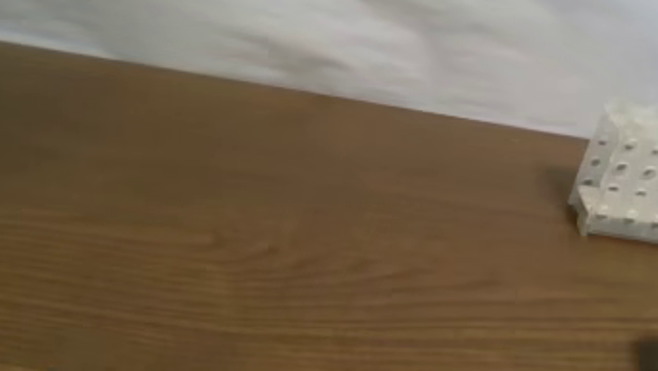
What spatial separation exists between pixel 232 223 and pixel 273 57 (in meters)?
0.252

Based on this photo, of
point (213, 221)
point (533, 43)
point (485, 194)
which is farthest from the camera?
point (533, 43)

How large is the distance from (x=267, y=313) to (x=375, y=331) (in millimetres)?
62

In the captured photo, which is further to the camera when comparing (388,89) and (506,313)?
(388,89)

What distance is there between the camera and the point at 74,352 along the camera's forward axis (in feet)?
1.056

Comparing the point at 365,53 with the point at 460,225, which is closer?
the point at 460,225

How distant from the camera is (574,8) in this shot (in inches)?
22.40

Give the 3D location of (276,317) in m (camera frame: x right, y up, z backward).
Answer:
(-0.029, -0.075, -0.358)

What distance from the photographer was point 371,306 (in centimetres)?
37.5

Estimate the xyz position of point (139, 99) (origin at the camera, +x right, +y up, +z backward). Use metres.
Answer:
(-0.169, 0.077, -0.577)

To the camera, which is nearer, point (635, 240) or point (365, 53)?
point (635, 240)

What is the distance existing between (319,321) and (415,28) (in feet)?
1.122

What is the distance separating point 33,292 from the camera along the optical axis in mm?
354

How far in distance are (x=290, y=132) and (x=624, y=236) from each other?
29.1cm

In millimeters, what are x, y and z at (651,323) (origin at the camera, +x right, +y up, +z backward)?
(209, -89, -388)

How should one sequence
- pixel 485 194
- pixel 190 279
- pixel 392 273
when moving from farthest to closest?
1. pixel 485 194
2. pixel 392 273
3. pixel 190 279

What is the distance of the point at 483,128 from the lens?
61.9 centimetres

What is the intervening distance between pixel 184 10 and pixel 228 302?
356 millimetres

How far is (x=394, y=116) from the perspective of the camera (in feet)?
2.018

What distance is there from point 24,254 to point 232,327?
0.135 meters

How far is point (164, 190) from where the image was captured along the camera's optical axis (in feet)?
1.491

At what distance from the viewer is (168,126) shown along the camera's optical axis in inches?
21.27

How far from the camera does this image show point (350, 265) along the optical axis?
0.406 m
